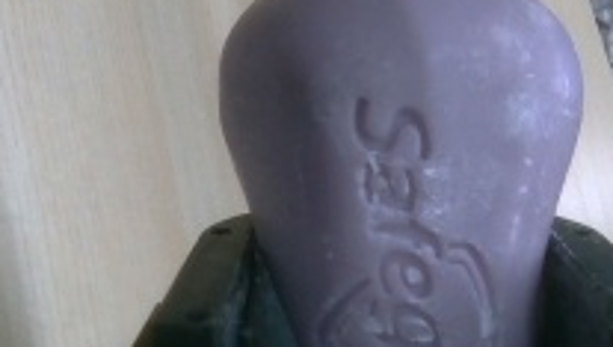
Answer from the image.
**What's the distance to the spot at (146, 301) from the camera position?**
Maybe 18.3cm.

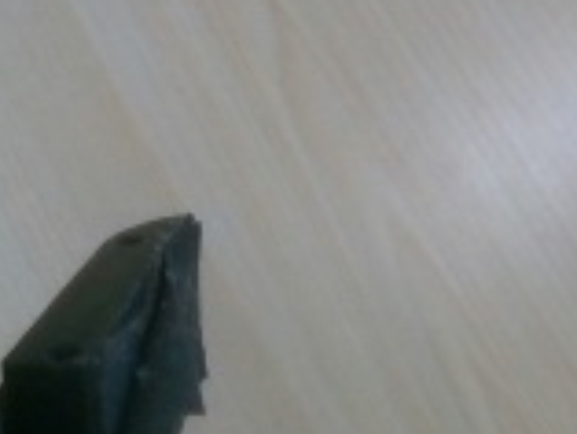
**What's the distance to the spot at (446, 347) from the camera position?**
Maybe 23.7cm.

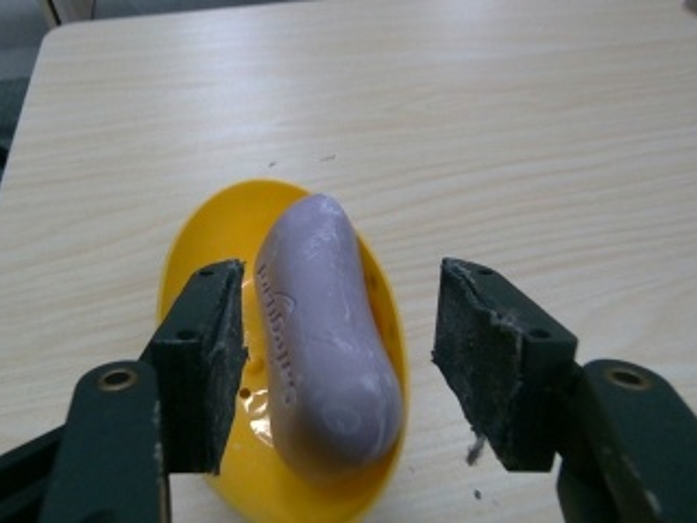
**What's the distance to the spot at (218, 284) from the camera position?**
Maybe 9.0cm.

